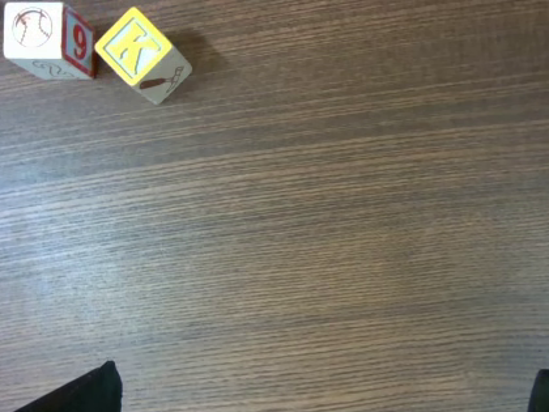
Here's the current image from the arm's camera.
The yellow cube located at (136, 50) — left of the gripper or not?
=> Yep.
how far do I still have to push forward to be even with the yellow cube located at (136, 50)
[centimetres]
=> The along-axis distance from the fingertips to the yellow cube located at (136, 50) works out to 15.9 centimetres.
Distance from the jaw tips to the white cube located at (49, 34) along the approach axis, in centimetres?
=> The fingertips would come level with the white cube located at (49, 34) after a forward move of 16.4 centimetres.
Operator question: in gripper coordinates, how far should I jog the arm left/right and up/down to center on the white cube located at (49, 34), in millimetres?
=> To center the white cube located at (49, 34) on the tool axis, the gripper moves 142 millimetres left and 75 millimetres up.
